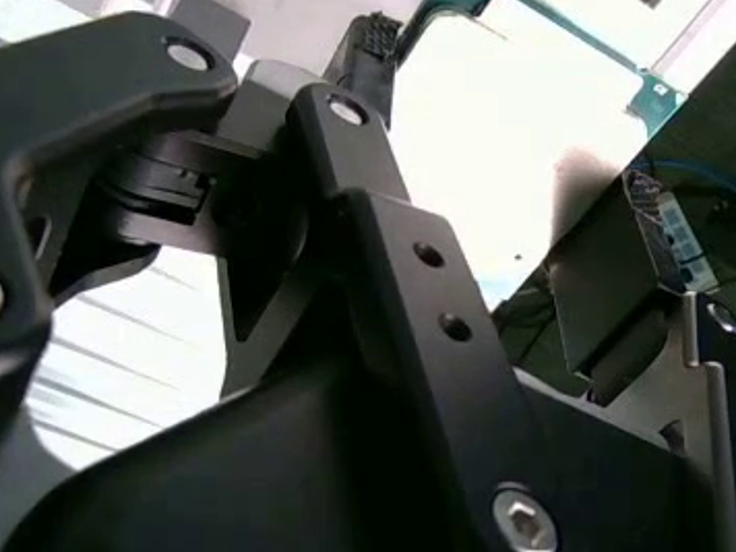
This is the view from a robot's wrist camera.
**What depth would a depth sensor at the camera report for pixel (660, 544) (cm)?**
~8 centimeters

**I need to know if pixel (60, 340) is closer than 80 centimeters to the camera.**
Yes

**i need the depth for pixel (364, 129)
In cm, please.**
~11 centimeters

**Depth reading at pixel (195, 218) (cm)?**
~11 centimeters

**Roughly how far is pixel (646, 201) from pixel (60, 340) in the actual scene (cm)?**
~38 centimeters

**Give the depth of pixel (633, 232) relative to the camera. In cm, please.**
~15 centimeters

**Give me the depth of pixel (602, 338). In cm, please.**
~14 centimeters

**Along the viewing direction, how far away is pixel (646, 201) (cm)?**
~15 centimeters

